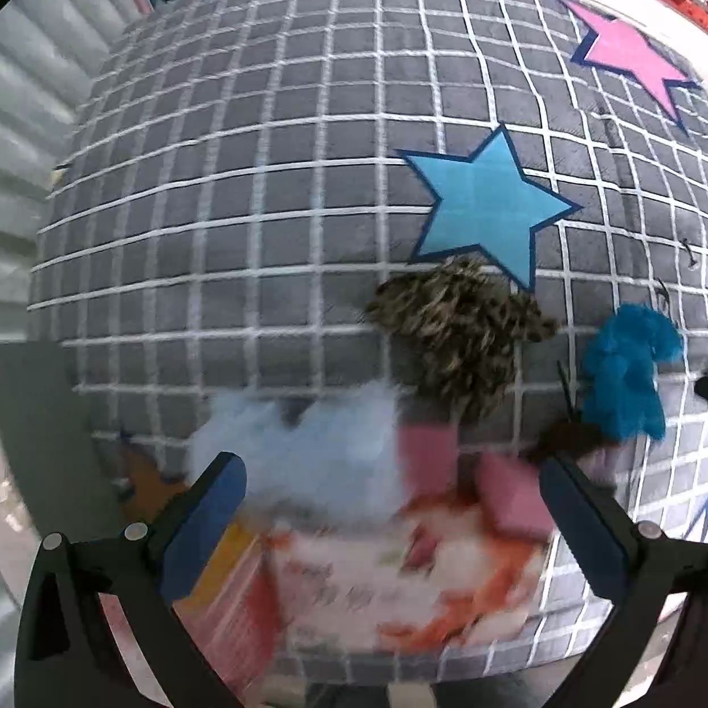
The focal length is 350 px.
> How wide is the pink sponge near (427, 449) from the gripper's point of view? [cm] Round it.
Best guess: 4 cm.
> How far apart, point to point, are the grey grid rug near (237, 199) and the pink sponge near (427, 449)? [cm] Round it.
The distance is about 23 cm.
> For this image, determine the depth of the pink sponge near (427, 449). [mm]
Depth: 231 mm.
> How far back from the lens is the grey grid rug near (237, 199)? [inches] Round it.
I'd say 9 in.
